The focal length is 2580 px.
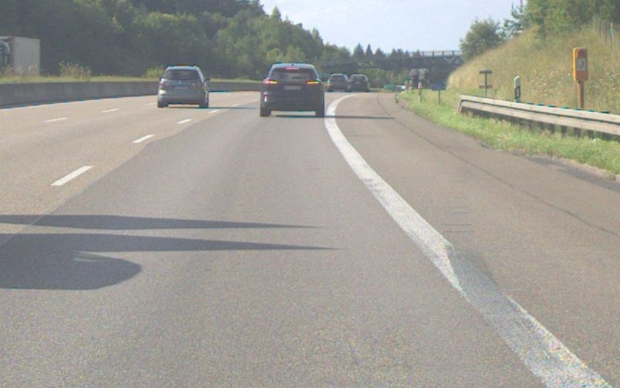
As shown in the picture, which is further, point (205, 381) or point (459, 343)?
point (459, 343)

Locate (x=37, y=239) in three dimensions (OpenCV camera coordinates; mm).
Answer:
(-2339, 384, 22149)

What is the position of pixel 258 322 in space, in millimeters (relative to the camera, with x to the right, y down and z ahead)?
(-304, 748, 15191)

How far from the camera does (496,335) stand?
14.6m

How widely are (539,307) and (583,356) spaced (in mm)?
2694

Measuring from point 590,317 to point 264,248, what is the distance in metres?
5.91

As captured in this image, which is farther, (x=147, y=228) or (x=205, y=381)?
(x=147, y=228)

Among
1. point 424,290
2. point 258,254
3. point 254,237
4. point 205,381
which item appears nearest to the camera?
point 205,381

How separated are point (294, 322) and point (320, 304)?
3.90 ft

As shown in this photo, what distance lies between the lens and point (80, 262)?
64.1 feet

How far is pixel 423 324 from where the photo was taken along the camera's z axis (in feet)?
50.2

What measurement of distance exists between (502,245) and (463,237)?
3.55 feet

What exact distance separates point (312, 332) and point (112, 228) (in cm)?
919

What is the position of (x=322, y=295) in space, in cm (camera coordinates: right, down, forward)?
(8, 66, 1711)

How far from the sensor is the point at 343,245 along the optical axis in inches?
858

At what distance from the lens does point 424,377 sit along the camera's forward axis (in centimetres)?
1278

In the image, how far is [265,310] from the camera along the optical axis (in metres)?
16.0

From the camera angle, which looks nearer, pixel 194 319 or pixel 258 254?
pixel 194 319

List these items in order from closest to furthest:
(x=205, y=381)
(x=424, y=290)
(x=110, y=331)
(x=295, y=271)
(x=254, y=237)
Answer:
(x=205, y=381), (x=110, y=331), (x=424, y=290), (x=295, y=271), (x=254, y=237)

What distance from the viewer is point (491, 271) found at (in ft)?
62.7

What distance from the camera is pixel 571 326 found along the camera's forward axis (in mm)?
15349

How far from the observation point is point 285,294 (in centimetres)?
1705

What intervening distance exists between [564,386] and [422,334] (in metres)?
2.19
